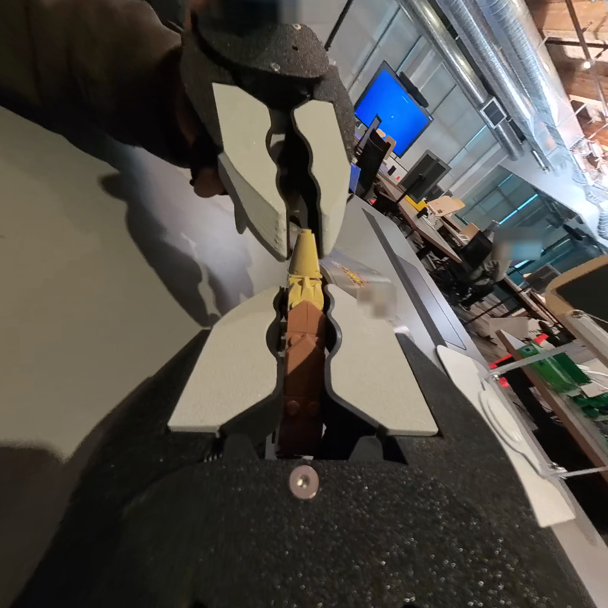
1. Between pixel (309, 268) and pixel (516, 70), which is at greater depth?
Pixel (516, 70), it's more distant.
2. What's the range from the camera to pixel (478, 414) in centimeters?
6.8 cm, roughly.
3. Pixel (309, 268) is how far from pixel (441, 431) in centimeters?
My estimate is 8.1 cm.
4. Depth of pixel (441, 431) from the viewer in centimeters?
Roughly 6.4 cm.
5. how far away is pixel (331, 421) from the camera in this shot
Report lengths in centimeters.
Roughly 7.5 cm from the viewpoint.
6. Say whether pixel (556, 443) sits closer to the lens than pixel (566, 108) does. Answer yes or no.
Yes
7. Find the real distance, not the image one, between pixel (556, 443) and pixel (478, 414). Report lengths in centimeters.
176.8 cm
